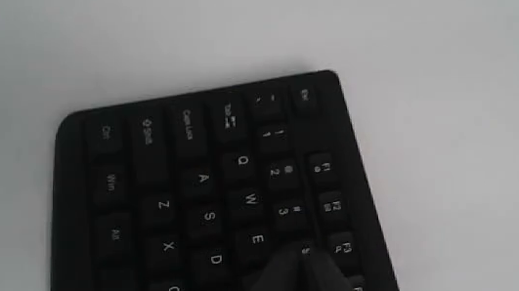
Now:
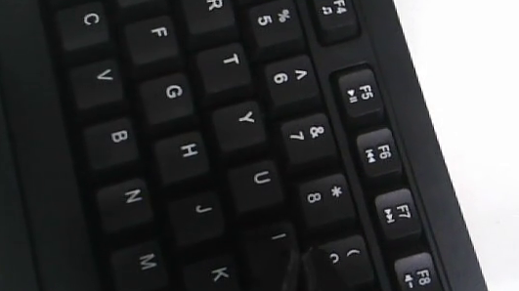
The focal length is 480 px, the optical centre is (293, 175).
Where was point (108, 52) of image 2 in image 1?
out of view
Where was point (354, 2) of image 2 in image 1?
[368, 288]
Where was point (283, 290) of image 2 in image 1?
on the gripper
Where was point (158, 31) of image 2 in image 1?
out of view
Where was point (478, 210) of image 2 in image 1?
out of view
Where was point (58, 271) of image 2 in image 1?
out of view
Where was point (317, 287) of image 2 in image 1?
on the gripper
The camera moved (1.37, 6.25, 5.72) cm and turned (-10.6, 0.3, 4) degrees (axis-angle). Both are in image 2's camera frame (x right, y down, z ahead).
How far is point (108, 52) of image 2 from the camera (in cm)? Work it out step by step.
In image 1: out of view, so can't triangulate
Estimated depth ≈ 15.0 cm
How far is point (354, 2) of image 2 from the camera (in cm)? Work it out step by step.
In image 1: (368, 288)
Lens distortion: small
With the camera's turn undone = (368, 288) rotated by (10.6, -0.3, -4) degrees = (368, 192)
Shift in y = 192 - 2 = 190 px
Pixels from centre = 192 - 175 = 17 px
Depth = (focal length * move down - pixels from centre * move ahead) / shift = (480 * 6.25 - 17 * 5.72) / 190 = (3000 - 97.24) / 190 = 2902.76 / 190 = 15.3 cm
